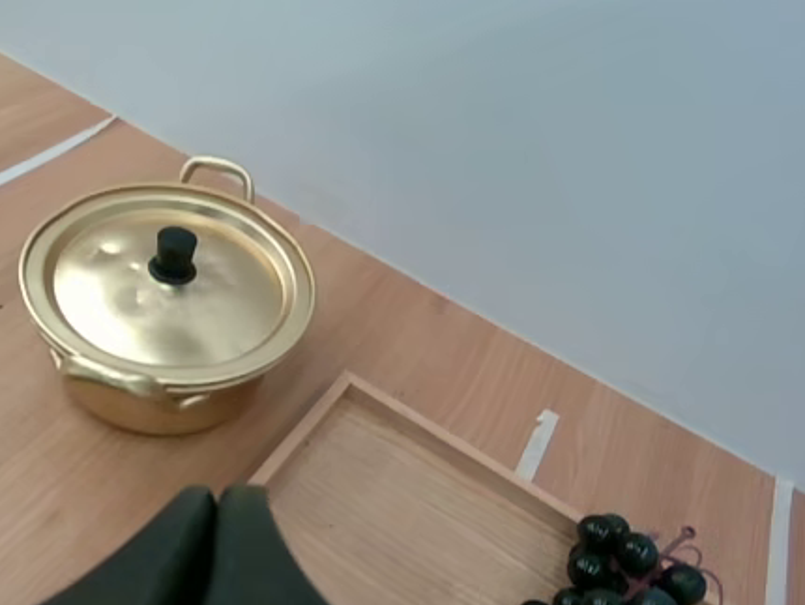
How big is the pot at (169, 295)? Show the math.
Real size ≈ 16.5 cm
Edge pixels: (121, 186), (230, 417)
Size in the image = √((230 − 121)² + (417 − 186)²) = 255 px
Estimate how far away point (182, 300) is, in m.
0.404
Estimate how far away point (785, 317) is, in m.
0.450
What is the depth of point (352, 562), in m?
0.388
